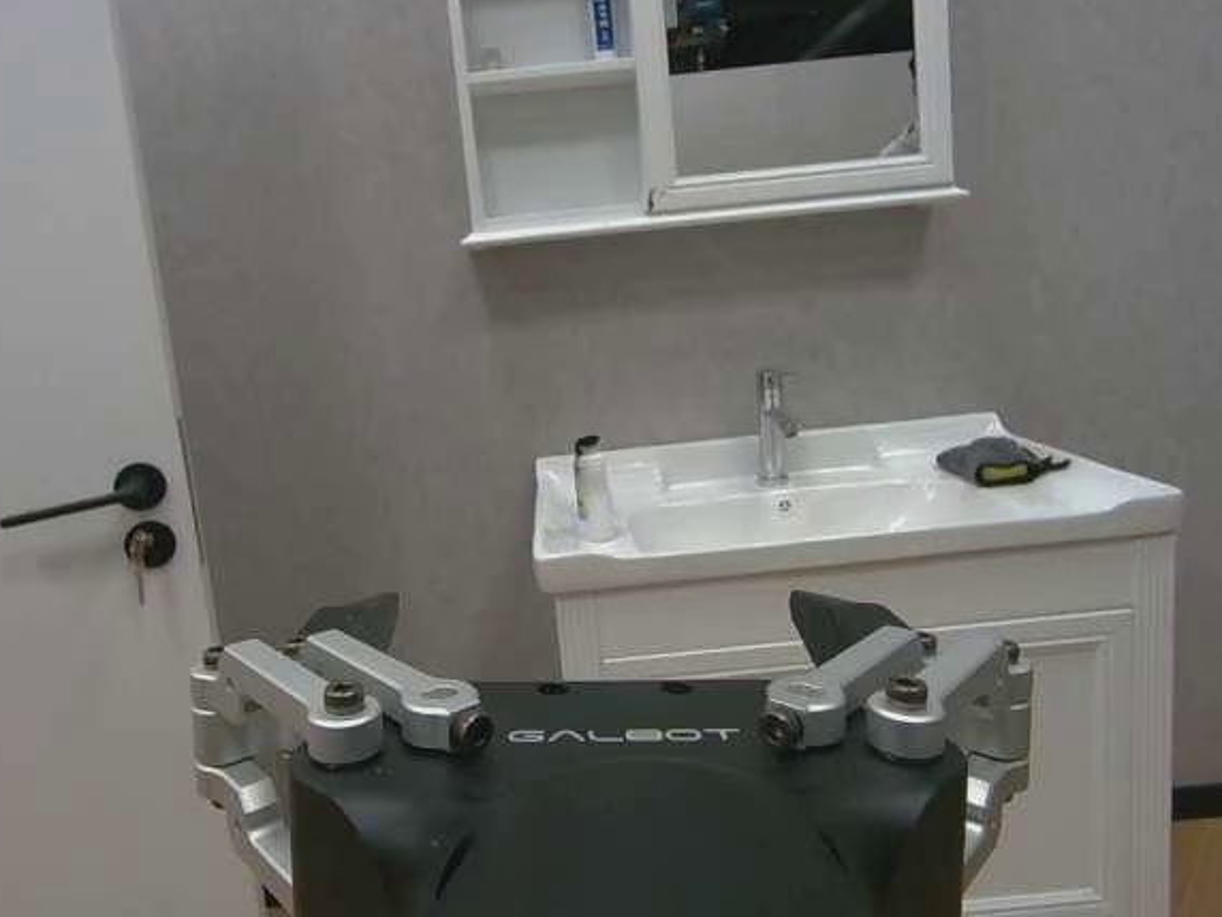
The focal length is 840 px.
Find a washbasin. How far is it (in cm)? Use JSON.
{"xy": [864, 499], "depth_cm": 133.4}
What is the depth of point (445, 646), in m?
1.509
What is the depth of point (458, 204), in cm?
138.5
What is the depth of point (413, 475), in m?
1.457
